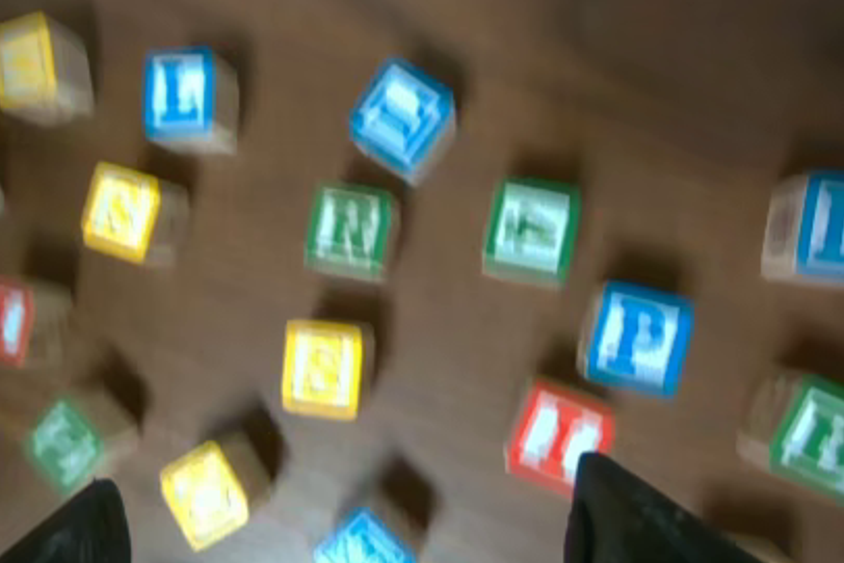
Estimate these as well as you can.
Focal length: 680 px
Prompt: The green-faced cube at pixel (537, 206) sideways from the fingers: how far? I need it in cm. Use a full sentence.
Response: Lining my fingers up with the green-faced cube at pixel (537, 206) takes a sideways move of 7.3 cm right.

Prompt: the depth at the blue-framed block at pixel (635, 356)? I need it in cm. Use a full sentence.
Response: The blue-framed block at pixel (635, 356) appears at a camera distance of 23.2 cm.

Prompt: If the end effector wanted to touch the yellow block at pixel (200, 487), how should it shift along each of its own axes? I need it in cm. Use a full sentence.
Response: In the end effector's own frame, reaching the yellow block at pixel (200, 487) takes a move of 5.3 cm left, 11.5 cm down and 13.7 cm forward.

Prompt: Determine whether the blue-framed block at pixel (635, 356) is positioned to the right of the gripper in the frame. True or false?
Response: true

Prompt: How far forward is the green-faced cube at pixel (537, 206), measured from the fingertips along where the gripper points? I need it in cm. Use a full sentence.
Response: Depth-wise, along the approach, the green-faced cube at pixel (537, 206) lies in front of the fingers by 16.0 cm.

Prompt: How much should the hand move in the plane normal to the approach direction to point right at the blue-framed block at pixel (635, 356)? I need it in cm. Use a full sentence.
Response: The alignment correction needed for the blue-framed block at pixel (635, 356) in the gripper frame is 10.4 cm right and 4.9 cm down.

